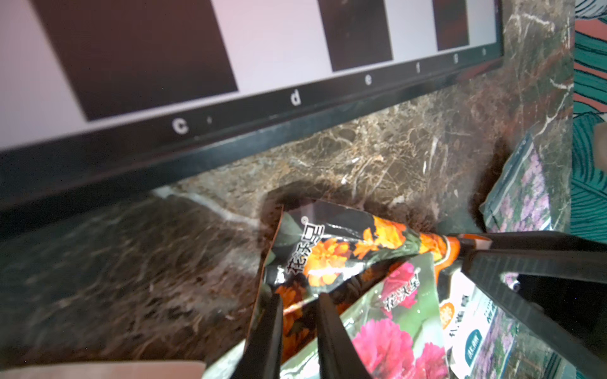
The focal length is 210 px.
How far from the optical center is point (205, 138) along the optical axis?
5.2cm

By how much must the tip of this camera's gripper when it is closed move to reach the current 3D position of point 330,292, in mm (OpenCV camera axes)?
(15, -1, 7)

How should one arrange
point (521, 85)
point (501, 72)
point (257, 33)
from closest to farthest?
point (257, 33) < point (501, 72) < point (521, 85)

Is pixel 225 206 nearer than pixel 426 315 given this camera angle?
Yes

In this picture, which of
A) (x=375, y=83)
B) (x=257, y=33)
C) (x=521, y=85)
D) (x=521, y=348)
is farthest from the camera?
(x=521, y=348)

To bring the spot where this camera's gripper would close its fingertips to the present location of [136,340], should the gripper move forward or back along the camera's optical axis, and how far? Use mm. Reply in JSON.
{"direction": "back", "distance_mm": 23}

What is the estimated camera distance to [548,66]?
260 millimetres

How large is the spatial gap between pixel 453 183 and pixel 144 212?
198mm

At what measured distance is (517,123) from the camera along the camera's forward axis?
22.4cm

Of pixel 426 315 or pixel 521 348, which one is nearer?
pixel 426 315

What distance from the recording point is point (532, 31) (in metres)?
0.226

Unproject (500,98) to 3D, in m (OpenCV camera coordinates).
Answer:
(0.191, -0.076, 0.199)

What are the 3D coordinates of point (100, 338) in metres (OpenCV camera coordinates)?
(-0.063, 0.046, 0.067)

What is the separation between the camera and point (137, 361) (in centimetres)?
7.2

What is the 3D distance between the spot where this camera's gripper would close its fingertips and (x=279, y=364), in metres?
0.021

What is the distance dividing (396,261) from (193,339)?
0.098m

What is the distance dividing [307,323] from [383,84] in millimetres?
100

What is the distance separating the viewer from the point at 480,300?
6.39 inches

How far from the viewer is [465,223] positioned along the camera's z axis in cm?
18.1

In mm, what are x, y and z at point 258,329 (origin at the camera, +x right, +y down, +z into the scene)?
(-13, 46, 72)

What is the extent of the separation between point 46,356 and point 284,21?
0.113 m

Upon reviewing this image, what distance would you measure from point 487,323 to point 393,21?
0.734ft

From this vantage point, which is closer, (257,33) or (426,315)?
(257,33)

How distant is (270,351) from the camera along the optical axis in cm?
6.6

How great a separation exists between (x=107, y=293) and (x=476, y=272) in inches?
6.47

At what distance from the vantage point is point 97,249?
0.066 metres

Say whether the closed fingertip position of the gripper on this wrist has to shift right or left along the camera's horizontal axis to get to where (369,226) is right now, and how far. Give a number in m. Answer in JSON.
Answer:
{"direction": "right", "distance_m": 0.034}
